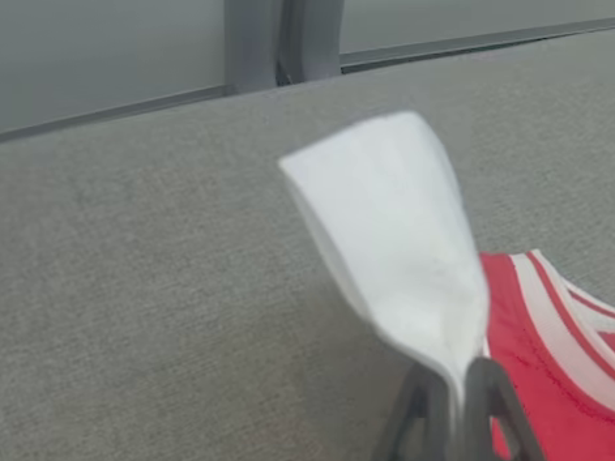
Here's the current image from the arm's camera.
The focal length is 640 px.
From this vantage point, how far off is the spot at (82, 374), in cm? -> 22.5 centimetres
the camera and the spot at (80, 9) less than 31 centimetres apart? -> No
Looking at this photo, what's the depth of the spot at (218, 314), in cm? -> 23.9 centimetres
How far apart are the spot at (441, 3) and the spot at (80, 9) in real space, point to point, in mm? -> 353 millimetres
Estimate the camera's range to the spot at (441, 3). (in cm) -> 70.0 centimetres
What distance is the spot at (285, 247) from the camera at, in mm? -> 256 millimetres
